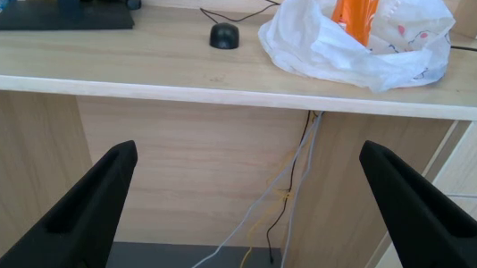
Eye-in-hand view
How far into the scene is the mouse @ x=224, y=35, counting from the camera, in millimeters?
487 mm
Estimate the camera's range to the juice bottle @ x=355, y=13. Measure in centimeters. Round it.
44 cm
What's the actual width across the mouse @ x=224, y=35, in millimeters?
49 mm
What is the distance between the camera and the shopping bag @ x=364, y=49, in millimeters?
317 mm
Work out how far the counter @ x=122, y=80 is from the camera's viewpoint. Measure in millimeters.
376 mm
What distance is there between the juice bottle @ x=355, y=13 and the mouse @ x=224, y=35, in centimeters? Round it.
21 cm
